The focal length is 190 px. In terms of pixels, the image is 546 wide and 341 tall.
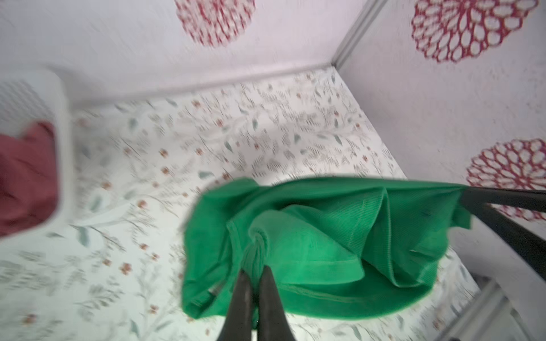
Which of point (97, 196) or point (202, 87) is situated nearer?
point (97, 196)

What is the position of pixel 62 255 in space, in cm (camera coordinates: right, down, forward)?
(-32.0, 13.3, 31.4)

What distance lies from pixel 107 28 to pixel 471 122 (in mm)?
793

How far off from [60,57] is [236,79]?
359mm

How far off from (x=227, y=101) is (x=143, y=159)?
9.52 inches

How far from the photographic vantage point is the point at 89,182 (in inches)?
14.23

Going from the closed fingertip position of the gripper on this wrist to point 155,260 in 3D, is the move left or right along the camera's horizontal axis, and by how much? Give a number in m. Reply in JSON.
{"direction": "left", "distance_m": 0.181}

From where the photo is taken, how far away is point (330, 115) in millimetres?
573

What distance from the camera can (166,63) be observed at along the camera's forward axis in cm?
43.9

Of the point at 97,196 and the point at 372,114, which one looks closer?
the point at 97,196

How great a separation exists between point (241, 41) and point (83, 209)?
0.474m

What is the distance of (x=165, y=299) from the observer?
0.324 metres

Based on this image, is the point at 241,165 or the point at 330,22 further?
the point at 330,22

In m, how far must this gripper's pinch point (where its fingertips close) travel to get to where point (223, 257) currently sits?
0.292

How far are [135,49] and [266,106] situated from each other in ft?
1.027

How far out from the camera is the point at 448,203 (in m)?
0.178

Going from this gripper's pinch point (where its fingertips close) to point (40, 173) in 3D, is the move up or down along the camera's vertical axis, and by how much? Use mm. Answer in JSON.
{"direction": "up", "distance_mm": 45}

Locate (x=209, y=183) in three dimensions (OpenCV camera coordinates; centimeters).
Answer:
(-10.3, 3.0, 41.4)

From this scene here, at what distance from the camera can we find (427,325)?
0.410 meters

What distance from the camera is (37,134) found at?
313mm

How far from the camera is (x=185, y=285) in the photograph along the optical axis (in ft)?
1.097

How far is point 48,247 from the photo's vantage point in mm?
313

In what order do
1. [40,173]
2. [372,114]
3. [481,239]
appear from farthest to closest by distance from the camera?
[372,114], [481,239], [40,173]

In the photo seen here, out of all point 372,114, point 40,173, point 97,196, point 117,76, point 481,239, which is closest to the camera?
point 40,173

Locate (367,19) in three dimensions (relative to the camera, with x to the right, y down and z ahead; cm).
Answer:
(32.9, -41.6, 56.6)

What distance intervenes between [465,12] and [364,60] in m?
0.237

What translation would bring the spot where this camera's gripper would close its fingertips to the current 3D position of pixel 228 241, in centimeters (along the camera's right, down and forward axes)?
(-5.5, 8.0, 27.4)
